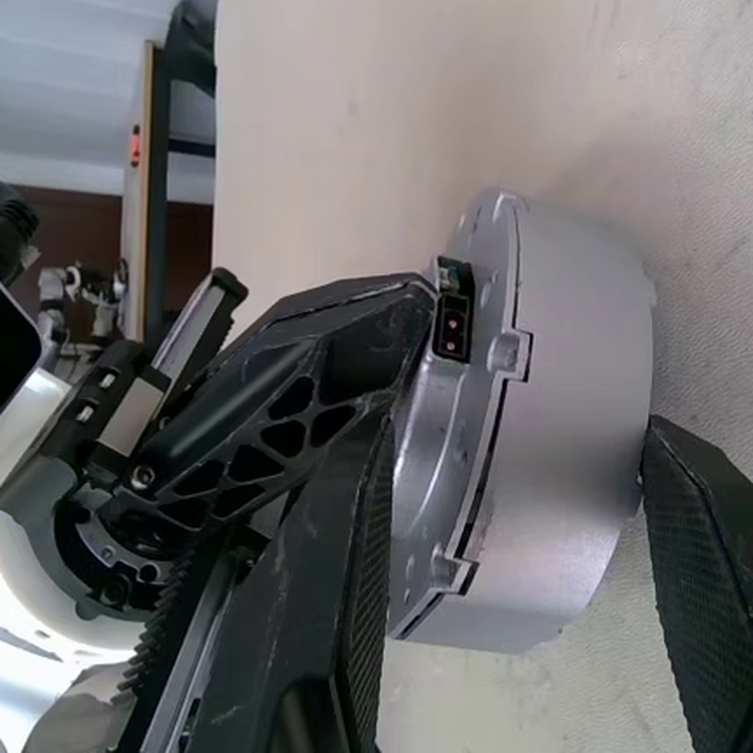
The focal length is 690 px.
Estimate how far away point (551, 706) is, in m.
0.16
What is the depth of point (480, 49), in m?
0.19
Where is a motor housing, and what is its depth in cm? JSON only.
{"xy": [560, 422], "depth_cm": 9.8}
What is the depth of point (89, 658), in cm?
15.5
